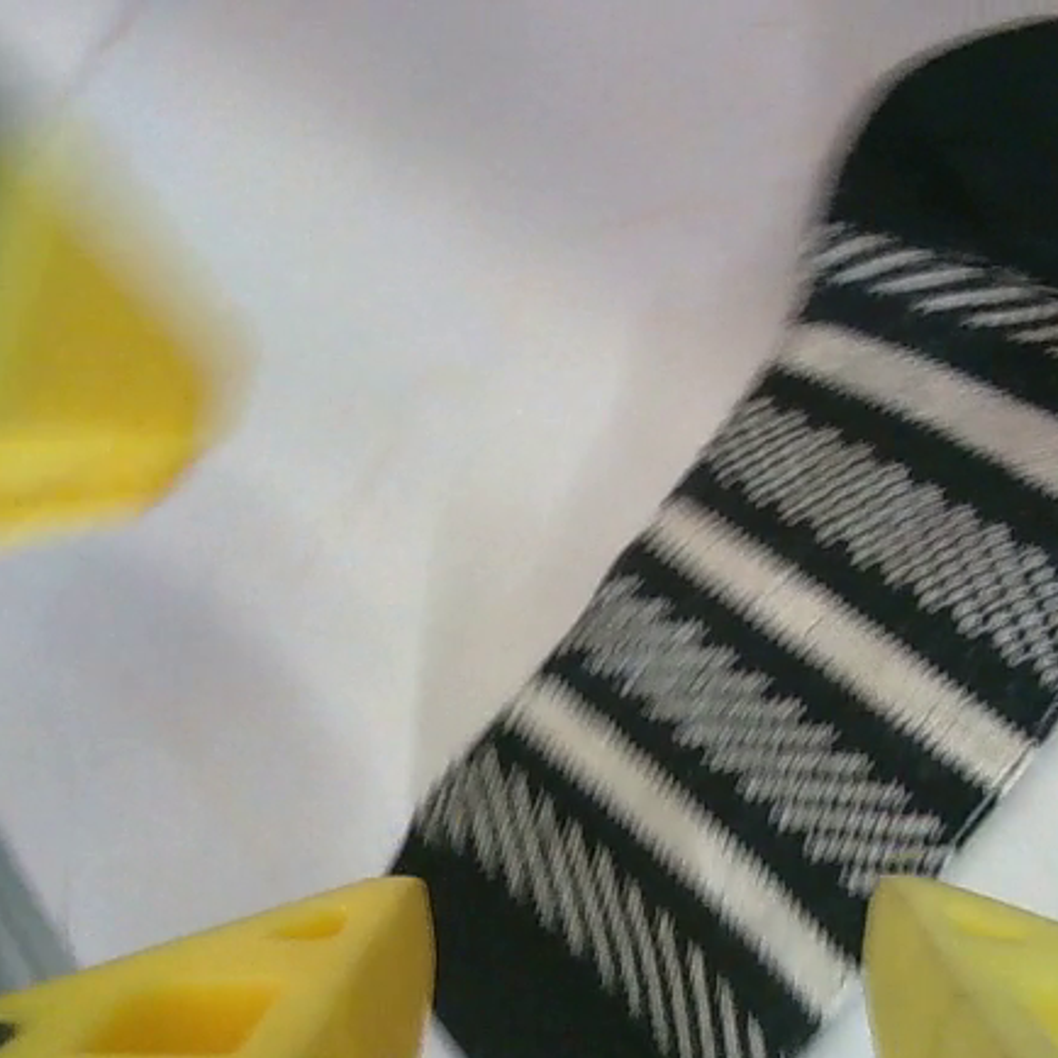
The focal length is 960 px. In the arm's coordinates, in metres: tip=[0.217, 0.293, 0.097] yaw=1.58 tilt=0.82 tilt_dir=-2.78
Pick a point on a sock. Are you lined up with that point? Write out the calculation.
Sock: at (910, 610)
Where the gripper would land if lowered straight down: (804, 904)
Error right in the picture ≈ 0.021 m
Error up in the picture ≈ 0.050 m
Picture right, in the arm's axes = (cos(yaw), sin(yaw)) = (cos(1.58), sin(1.58)) = (-0.009, 1.000)
Picture up, in the arm's axes = (-sin(yaw), cos(yaw)) = (-1.000, -0.009)
Move = error right * picture right + error up * picture up = 0.021 * (-0.009, 1.000) + 0.050 * (-1.000, -0.009) = (-0.050, 0.021) m
New position = tip + move = (0.217, 0.293) + (-0.050, 0.021) = (0.167, 0.314) m
Distance to move = sqrt((-0.050)^2 + 0.021^2) = 0.054 m
Lined up (within 0.02 m)? 0.054 >= 0.02, so no
